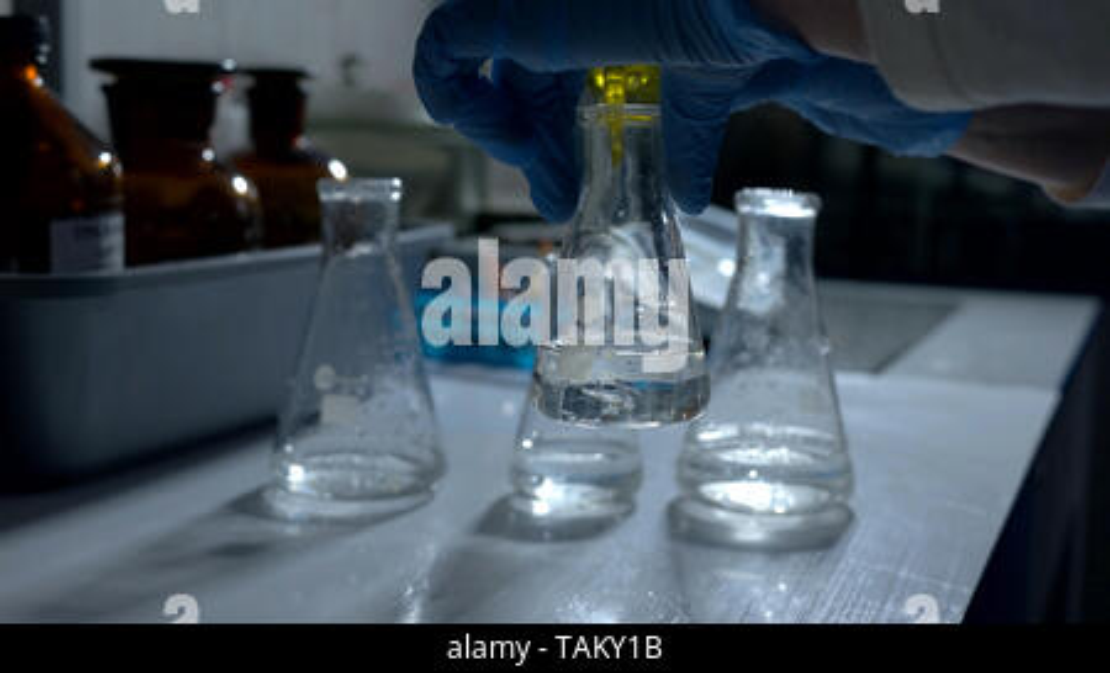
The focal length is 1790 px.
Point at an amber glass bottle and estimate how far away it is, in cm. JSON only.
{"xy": [176, 163], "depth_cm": 82.4}
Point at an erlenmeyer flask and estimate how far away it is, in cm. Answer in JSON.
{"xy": [768, 398], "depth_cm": 75.7}
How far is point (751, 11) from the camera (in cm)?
65.4
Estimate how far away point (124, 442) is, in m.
0.77
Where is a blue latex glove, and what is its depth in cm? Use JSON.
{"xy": [854, 107], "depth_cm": 78.4}
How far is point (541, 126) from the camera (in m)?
0.75
